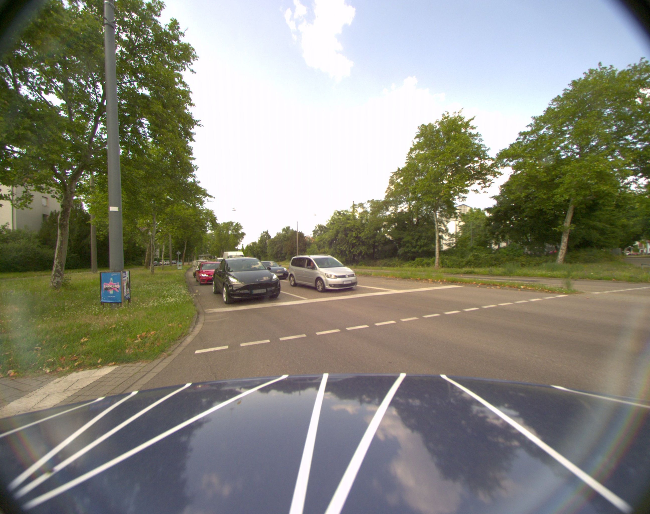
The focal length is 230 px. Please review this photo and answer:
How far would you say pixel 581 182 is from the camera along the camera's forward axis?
13.6 metres

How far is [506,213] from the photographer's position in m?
24.6

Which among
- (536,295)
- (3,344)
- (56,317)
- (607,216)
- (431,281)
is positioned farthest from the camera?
(607,216)

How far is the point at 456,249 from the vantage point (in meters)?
28.2

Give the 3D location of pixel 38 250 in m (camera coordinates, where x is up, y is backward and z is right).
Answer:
(1.05, -27.32, -34.43)

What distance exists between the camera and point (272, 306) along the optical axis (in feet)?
26.2

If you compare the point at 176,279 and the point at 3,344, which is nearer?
the point at 3,344

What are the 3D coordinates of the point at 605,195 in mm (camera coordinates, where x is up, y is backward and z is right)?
(4222, -15122, 18478)

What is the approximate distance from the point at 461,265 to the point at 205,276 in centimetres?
2365

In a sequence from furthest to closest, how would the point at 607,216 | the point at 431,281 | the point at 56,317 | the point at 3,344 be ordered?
the point at 607,216, the point at 431,281, the point at 56,317, the point at 3,344

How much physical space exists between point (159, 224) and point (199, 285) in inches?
769

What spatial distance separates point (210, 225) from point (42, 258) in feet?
63.8

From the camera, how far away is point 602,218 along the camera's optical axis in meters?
26.0

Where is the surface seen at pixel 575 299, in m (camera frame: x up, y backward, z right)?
(-1.32, -7.68, 8.37)

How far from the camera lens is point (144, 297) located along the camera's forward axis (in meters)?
9.19

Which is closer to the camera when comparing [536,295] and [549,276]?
[536,295]

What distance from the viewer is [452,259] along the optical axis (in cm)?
2519

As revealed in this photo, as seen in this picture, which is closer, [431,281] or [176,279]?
[431,281]

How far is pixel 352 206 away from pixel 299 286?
25472 mm

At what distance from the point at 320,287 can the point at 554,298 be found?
8.29m

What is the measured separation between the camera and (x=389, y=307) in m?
7.23

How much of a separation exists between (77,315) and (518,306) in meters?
12.9

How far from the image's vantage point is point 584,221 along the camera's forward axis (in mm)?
24325
